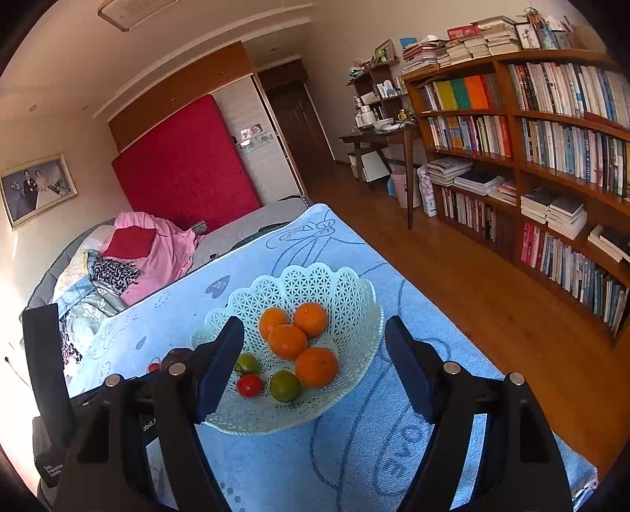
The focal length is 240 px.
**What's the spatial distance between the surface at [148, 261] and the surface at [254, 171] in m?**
Around 2.16 m.

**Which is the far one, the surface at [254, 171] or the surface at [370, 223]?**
The surface at [254, 171] is the farther one.

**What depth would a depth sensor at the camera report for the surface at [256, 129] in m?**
It's about 3.01 m away.

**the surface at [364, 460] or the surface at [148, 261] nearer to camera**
That's the surface at [364, 460].

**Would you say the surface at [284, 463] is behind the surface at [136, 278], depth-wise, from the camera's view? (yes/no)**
No

